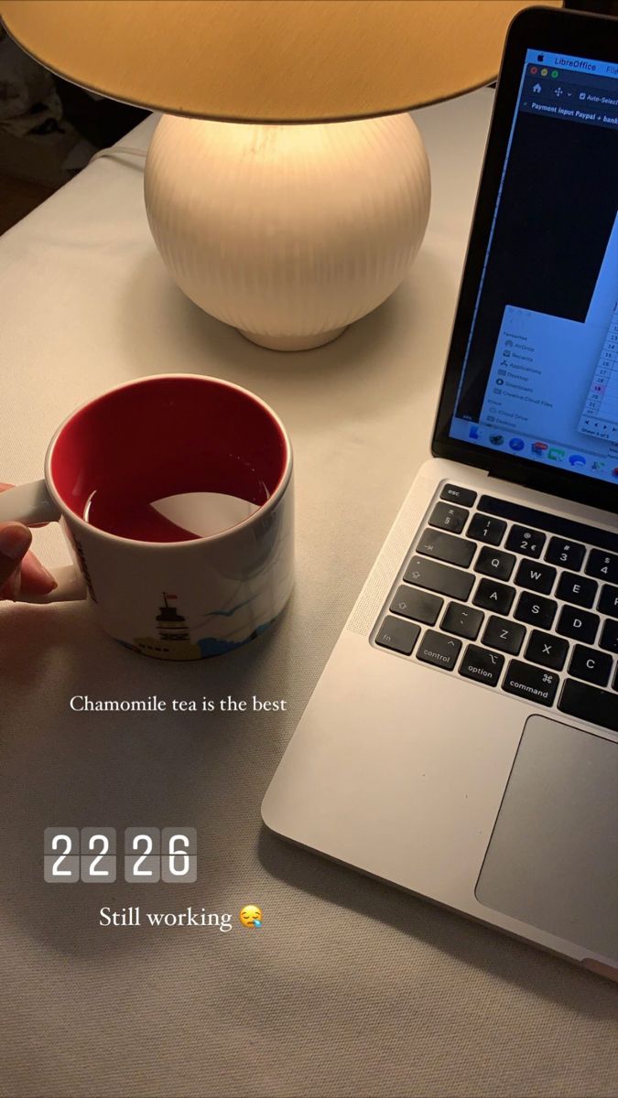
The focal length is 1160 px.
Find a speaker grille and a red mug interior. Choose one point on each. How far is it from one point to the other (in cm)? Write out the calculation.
Speaker grille: at (386, 565), depth ≈ 50.8 cm
Red mug interior: at (164, 452), depth ≈ 51.5 cm
Gap in the image plane ≈ 11.1 cm
Depth gap = 51.5 − 50.8 = 0.7 cm
Distance = √(gap in the image plane² + depth gap²) = √(11.1² + 0.7²) = 11.1 cm
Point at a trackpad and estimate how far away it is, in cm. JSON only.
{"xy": [558, 838], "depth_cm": 44.2}
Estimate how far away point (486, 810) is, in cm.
44.9
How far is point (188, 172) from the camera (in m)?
0.54
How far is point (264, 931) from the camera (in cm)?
43.9
